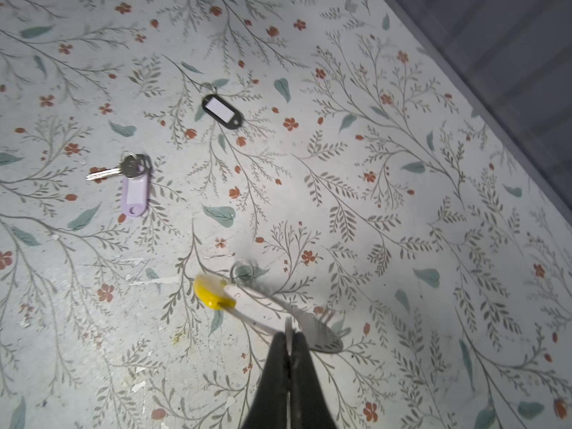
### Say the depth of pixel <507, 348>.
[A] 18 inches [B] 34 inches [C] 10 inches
C

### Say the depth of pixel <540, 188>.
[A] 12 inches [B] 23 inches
A

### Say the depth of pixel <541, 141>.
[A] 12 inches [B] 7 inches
A

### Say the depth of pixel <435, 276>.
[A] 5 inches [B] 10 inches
B

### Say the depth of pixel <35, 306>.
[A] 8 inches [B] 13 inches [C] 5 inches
A

